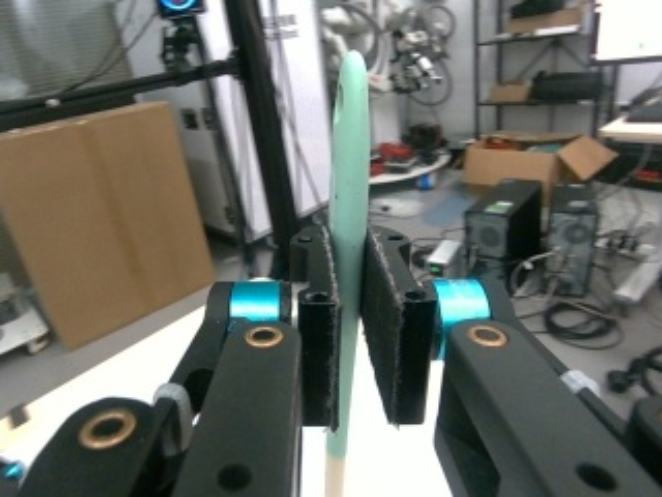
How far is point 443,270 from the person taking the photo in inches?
74.93

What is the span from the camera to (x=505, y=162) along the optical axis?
255.4cm

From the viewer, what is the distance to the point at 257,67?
135.7cm

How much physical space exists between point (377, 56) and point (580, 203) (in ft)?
6.214

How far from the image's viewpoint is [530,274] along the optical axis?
1.756 meters

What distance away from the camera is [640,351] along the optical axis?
1462 millimetres

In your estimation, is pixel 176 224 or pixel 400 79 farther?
pixel 400 79

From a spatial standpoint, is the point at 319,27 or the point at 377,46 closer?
the point at 319,27

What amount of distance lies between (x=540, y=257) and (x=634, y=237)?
57.1cm

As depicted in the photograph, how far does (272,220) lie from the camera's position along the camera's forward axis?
1577mm

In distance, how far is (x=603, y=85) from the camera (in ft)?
8.448

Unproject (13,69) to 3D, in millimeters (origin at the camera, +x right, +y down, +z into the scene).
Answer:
(-1479, -834, 1977)

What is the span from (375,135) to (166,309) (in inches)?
77.52

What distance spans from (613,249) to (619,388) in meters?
0.822

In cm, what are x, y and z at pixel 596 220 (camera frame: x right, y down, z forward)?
(92.0, -9.7, 162.3)

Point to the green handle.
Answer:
(348, 133)

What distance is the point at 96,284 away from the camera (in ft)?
5.929

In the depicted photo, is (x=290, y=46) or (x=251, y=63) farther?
(x=290, y=46)
